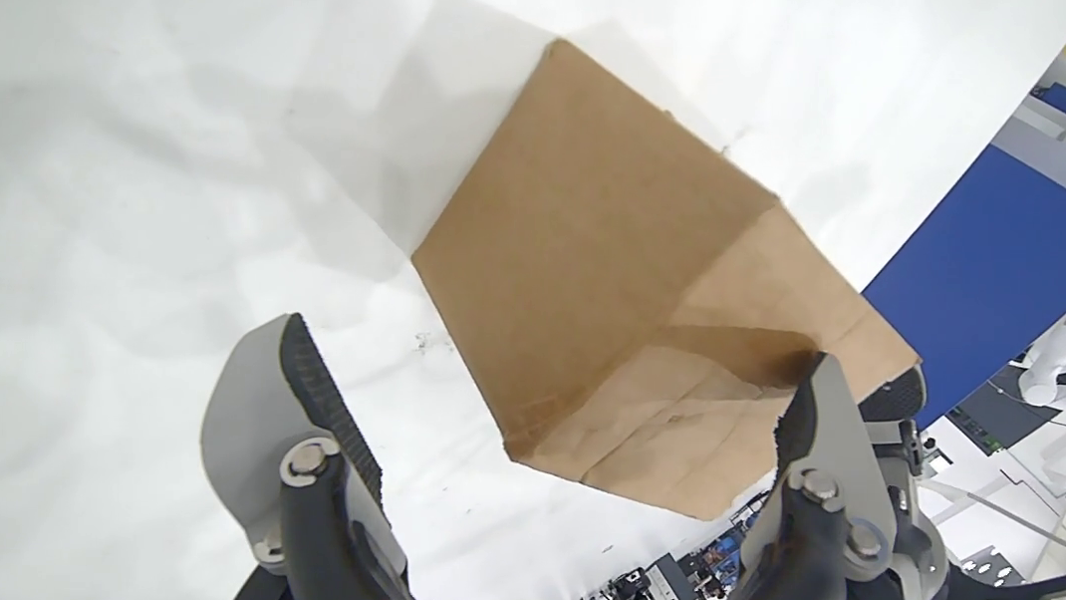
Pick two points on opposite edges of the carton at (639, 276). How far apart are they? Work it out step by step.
Physical size ≈ 7.8 cm
Opposite edges: (489, 410), (750, 179)
Size in pixels = sqrt((750 - 489)^2 + (410 - 179)^2) = 349 px
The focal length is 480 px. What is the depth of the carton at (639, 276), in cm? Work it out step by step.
Distance from the camera = focal length * physical size / size in pixels = 480 * 7.8 / 349 = 10.7 cm
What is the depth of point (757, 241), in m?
0.091
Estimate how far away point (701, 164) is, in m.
0.097
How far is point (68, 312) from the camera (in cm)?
11.2
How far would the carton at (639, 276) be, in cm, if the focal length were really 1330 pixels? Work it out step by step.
Distance from the camera = focal length * physical size / size in pixels = 1330 * 7.8 / 349 = 29.7 cm
